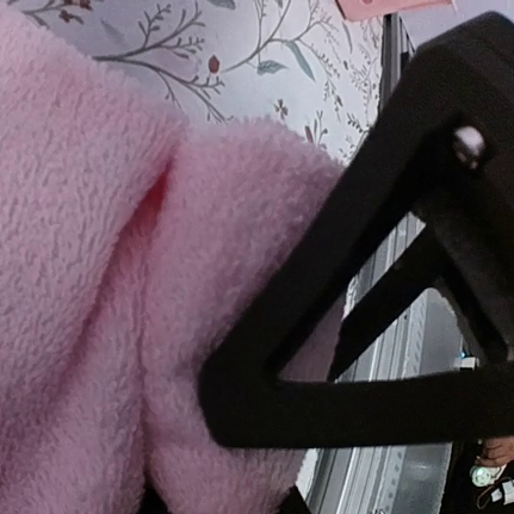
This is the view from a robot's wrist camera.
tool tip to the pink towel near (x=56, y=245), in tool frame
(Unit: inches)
Left 1.1 inches / up 2.6 inches / back 0.1 inches.
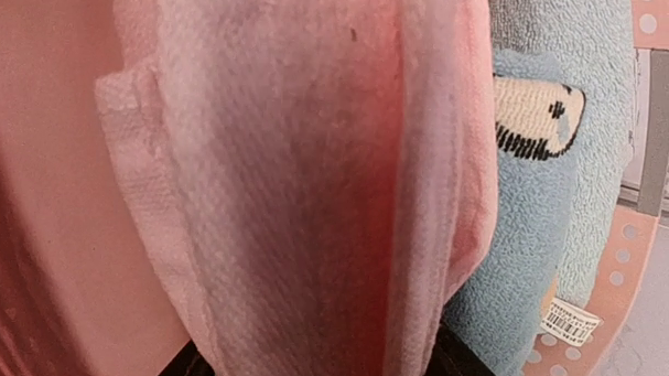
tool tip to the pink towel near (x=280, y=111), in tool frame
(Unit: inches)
Left 0.3 inches / up 2.6 inches / back 0.3 inches.
